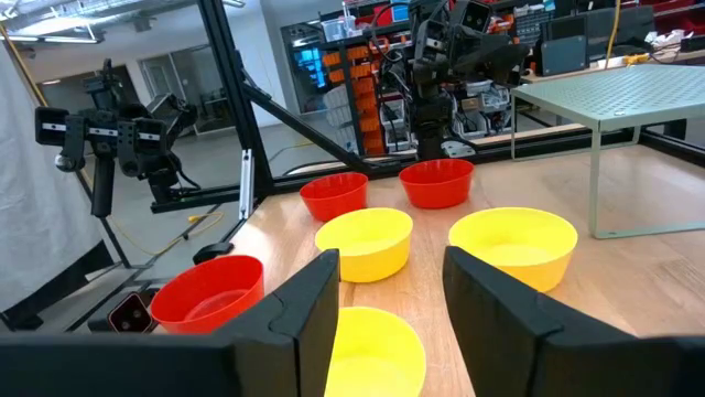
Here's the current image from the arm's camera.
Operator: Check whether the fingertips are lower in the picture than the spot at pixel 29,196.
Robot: Yep.
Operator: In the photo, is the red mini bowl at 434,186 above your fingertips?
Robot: Yep.
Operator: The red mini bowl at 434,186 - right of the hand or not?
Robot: yep
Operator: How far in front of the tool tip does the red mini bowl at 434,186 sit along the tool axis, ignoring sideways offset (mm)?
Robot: 404 millimeters forward.
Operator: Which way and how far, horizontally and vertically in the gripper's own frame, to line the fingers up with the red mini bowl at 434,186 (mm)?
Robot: 108 millimeters right; 111 millimeters down.
